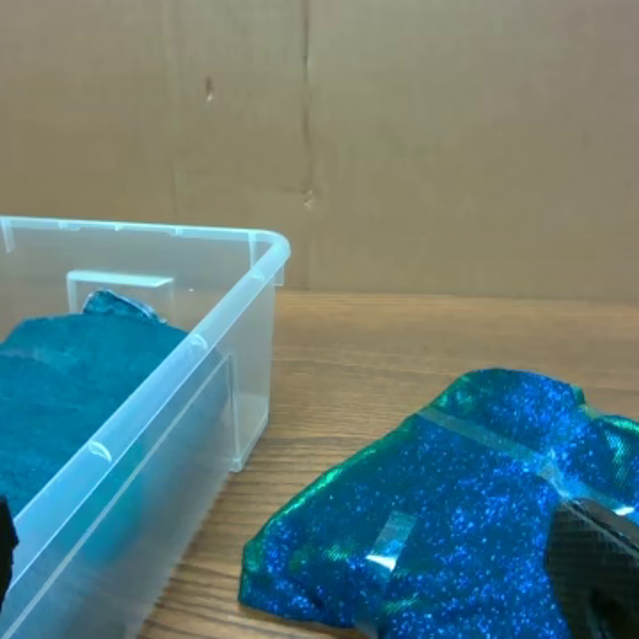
[INFO] container position in the image: 160,409
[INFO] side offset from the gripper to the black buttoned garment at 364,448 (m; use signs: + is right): no black buttoned garment in view
